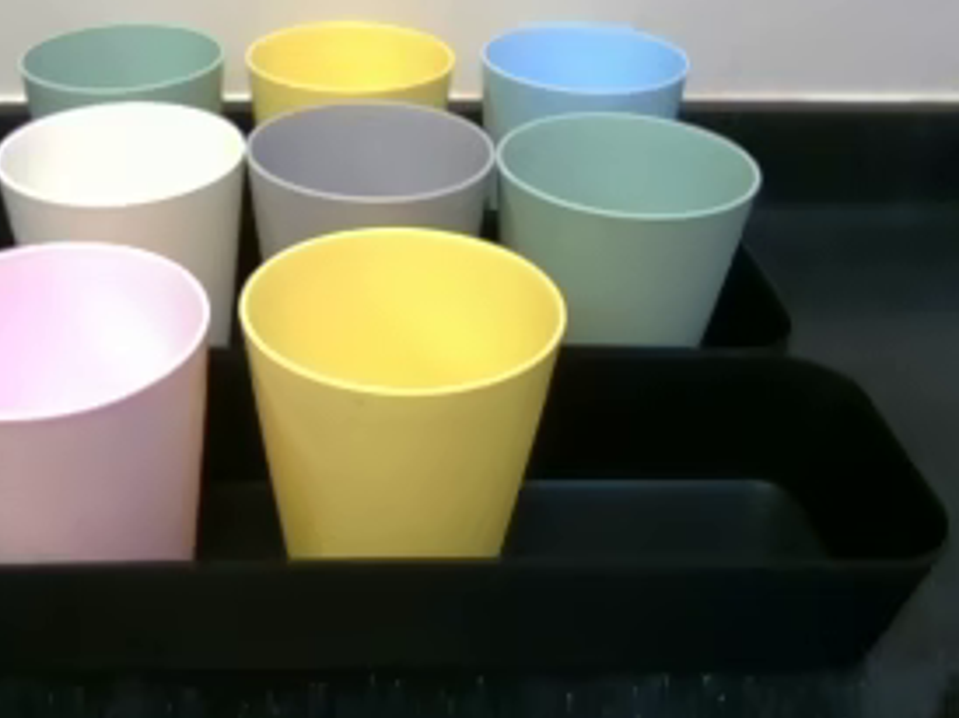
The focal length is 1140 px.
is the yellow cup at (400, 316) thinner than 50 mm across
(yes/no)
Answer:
no
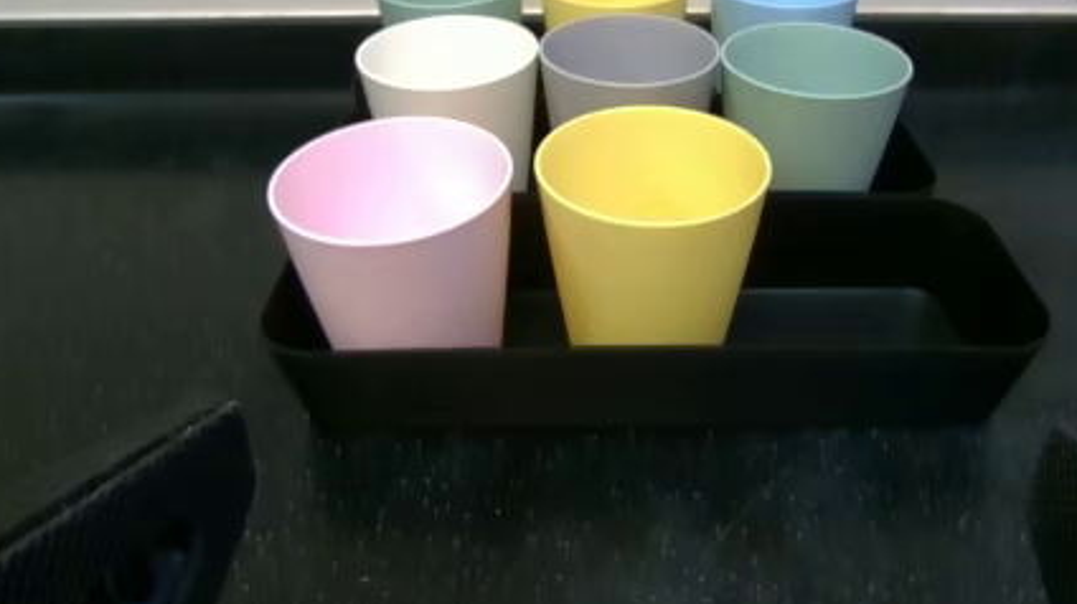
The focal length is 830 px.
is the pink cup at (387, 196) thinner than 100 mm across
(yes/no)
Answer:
yes
